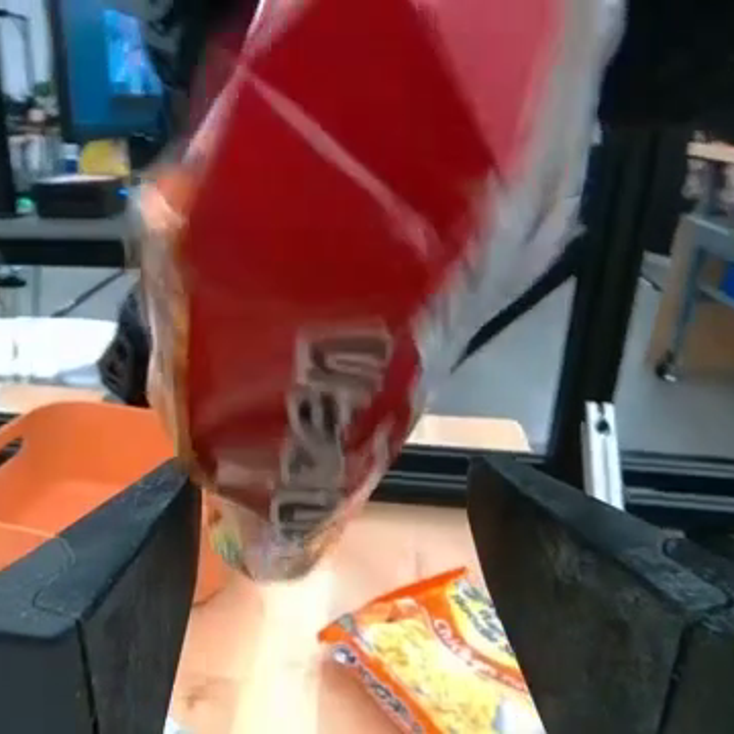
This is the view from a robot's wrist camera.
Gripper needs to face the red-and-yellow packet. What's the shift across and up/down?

Roughly 7 cm to the right and 22 cm down.

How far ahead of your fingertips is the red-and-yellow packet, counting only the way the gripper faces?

21 cm along the approach axis.

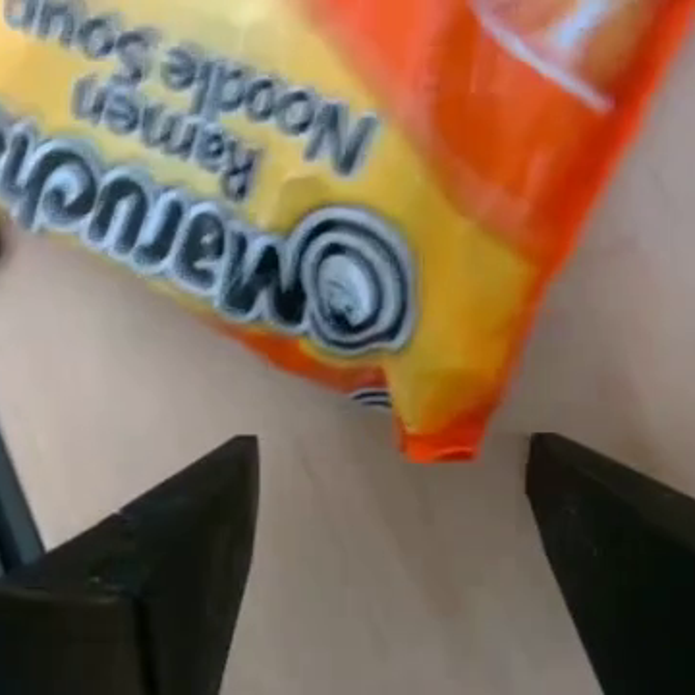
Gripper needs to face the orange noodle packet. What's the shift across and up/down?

Roughly 1 cm to the left and 5 cm up.

